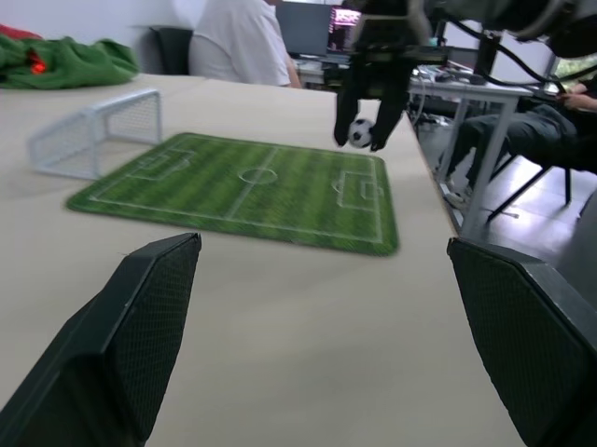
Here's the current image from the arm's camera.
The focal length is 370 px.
Point to the mat, then give the depth in cm.
(253, 182), 31.2 cm

Find a ball. Give the pixel, then the depth in cm.
(361, 133), 32.7 cm

Does this frame include the person? Return a boolean.
true

